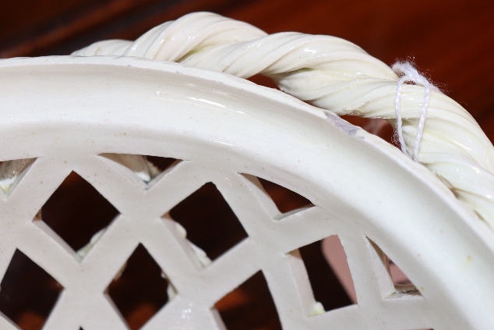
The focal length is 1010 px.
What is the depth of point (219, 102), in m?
0.195
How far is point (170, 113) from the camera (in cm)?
19.4
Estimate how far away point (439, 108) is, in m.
0.191
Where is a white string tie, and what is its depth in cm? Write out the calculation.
Location: (418, 80)
Opposite edges: (408, 62), (414, 160)
Size in the image = sqrt((414 - 408)^2 + (160 - 62)^2) = 98 px
Physical size ≈ 1.9 cm
Depth = focal length * physical size / size in the image = 1010 * 1.9 / 98 = 19.6 cm
